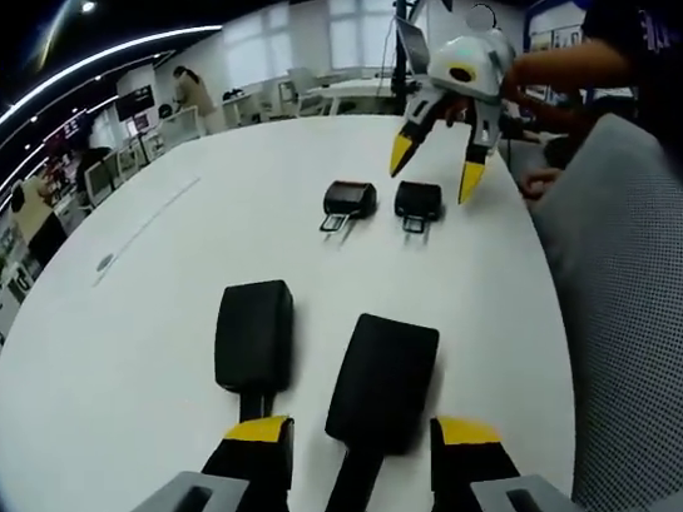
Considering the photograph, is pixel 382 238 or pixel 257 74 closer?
pixel 382 238

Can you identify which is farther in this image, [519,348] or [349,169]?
[349,169]

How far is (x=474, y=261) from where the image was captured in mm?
229

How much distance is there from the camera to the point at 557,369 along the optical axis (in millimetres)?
137

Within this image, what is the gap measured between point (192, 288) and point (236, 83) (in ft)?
16.123

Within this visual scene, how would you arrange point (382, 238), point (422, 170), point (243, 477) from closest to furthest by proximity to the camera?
point (243, 477)
point (382, 238)
point (422, 170)

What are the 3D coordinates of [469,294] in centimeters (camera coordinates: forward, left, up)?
(20.1, -10.6, -3.1)

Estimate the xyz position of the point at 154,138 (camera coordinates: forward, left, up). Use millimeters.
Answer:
(2360, 2218, 1478)

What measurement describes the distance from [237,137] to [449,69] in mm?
669

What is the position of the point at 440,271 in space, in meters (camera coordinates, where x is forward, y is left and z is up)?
(0.224, -0.088, -0.012)

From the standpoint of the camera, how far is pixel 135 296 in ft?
0.816

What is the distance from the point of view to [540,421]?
0.374 ft

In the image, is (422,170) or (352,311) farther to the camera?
(422,170)

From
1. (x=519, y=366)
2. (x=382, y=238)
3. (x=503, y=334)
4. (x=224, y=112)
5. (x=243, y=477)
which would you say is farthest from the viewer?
(x=224, y=112)

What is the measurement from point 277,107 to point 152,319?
13.260ft

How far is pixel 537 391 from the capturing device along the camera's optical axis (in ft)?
0.428

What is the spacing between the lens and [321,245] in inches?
10.45

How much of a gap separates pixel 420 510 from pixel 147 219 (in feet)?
1.807

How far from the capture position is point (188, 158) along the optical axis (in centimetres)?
64.5

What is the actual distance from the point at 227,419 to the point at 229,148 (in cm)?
64.7

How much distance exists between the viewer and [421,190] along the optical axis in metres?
0.278

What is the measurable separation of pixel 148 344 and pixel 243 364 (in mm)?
135

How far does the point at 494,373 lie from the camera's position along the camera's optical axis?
148 millimetres
